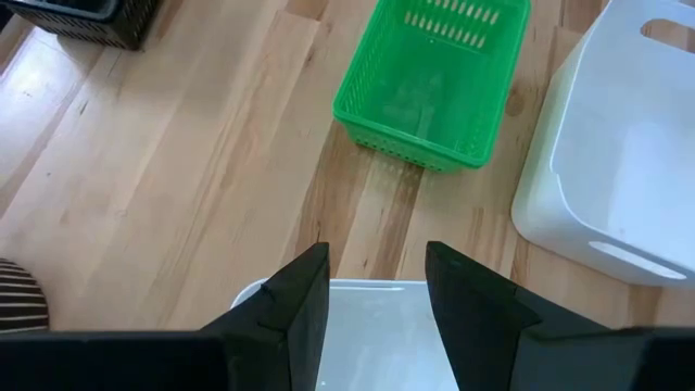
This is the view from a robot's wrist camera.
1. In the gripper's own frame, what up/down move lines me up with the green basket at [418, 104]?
The TCP, moving up or down in the tool frame to center on the green basket at [418, 104], needs to go 1.1 inches up.
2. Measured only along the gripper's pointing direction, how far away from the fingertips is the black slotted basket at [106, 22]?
Depth-wise, along the approach, the black slotted basket at [106, 22] lies in front of the fingers by 8.1 inches.
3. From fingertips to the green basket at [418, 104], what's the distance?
Straight-line range from the fingertips to the green basket at [418, 104]: 9.3 inches.
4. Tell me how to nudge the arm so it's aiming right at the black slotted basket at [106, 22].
The gripper is lined up with the black slotted basket at [106, 22] once it moves 7.9 inches to the left and 3.6 inches up.
